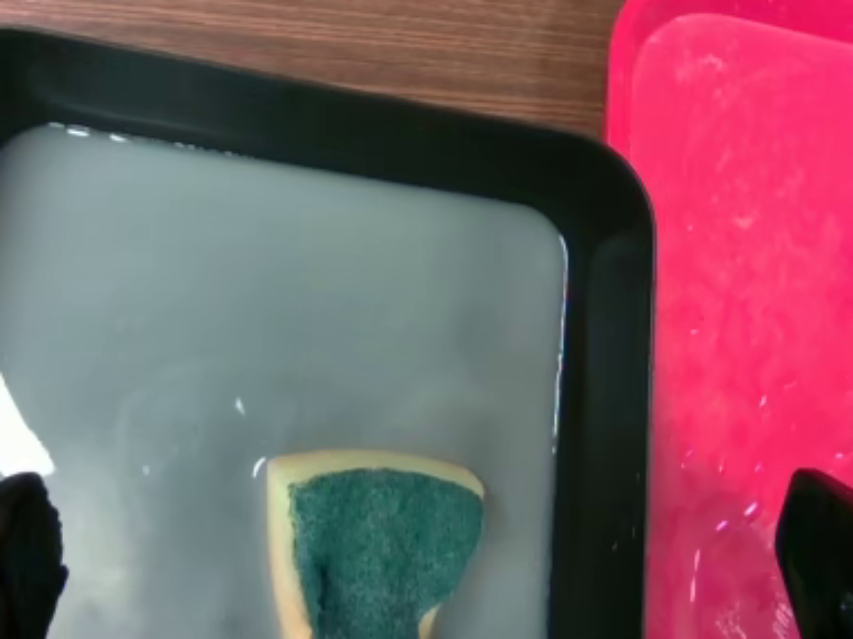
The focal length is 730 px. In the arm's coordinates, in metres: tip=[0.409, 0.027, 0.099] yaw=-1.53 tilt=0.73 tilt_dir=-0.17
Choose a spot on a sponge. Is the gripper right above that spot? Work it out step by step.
Sponge: at (370, 544)
Where the gripper would land: (355, 482)
Offset right in the image ≈ 0.004 m
Offset up in the image ≈ -0.013 m
Image right, in the arm's axes = (cos(yaw), sin(yaw)) = (cos(-1.53), sin(-1.53)) = (0.041, -0.999)
Image up, in the arm's axes = (-sin(yaw), cos(yaw)) = (0.999, 0.041)
Move = offset right * image right + offset up * image up = 0.004 * (0.041, -0.999) + (-0.013) * (0.999, 0.041) = (-0.013, -0.005) m
Goal = tip + move = (0.409, 0.027) + (-0.013, -0.005) = (0.396, 0.022) m
Distance to move = sqrt((-0.013)^2 + (-0.005)^2) = 0.014 m
Lined up (within 0.02 m)? 0.014 < 0.02, so yes
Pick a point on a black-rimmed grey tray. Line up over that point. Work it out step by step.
Black-rimmed grey tray: at (263, 87)
Where the gripper would land: (355, 482)
Offset right in the image ≈ -0.027 m
Offset up in the image ≈ 0.094 m
Image right, in the arm's axes = (cos(yaw), sin(yaw)) = (cos(-1.53), sin(-1.53)) = (0.041, -0.999)
Image up, in the arm's axes = (-sin(yaw), cos(yaw)) = (0.999, 0.041)
Move = offset right * image right + offset up * image up = -0.027 * (0.041, -0.999) + 0.094 * (0.999, 0.041) = (0.093, 0.031) m
Goal = tip + move = (0.409, 0.027) + (0.093, 0.031) = (0.502, 0.058) m
Distance to move = sqrt(0.093^2 + 0.031^2) = 0.098 m
Already lined up (within 0.02 m)? 0.098 >= 0.02, so no
